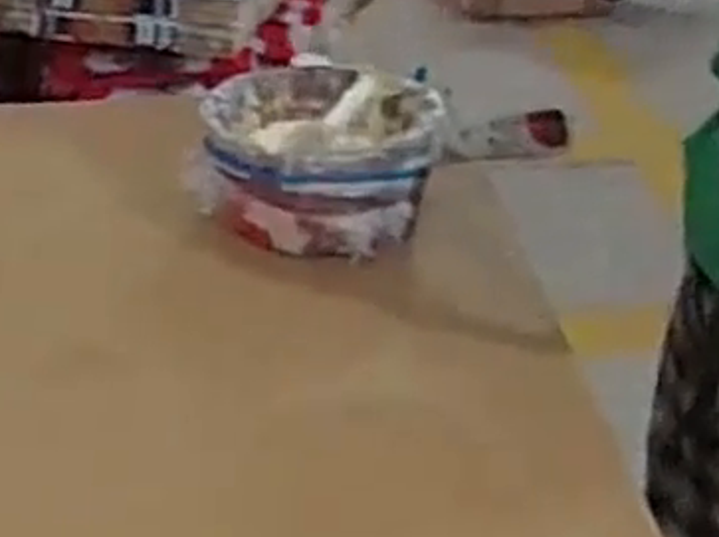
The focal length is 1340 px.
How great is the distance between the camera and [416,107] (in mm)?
1110

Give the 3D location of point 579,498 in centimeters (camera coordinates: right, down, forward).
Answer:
(12.7, 13.2, 79.1)

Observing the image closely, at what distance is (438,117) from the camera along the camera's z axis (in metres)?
1.06

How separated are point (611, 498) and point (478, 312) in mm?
195

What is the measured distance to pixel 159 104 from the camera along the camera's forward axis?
1254 millimetres

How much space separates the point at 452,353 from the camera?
35.51 inches

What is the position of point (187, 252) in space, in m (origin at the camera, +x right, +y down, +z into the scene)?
(-0.136, -0.013, 1.050)

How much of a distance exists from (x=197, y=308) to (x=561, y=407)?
11.43 inches

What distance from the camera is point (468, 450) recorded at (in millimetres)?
842

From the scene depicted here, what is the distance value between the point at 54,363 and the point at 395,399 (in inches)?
9.80

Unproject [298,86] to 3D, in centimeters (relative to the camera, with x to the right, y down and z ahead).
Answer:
(-5.3, -15.7, 114.1)

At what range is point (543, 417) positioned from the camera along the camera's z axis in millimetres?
837

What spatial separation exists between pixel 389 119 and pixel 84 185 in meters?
0.27

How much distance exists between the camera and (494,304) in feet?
3.13

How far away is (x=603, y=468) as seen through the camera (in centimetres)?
80.1

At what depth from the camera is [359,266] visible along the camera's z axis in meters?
1.02

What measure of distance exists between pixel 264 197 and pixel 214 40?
3.398ft

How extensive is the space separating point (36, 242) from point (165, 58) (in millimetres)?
1037
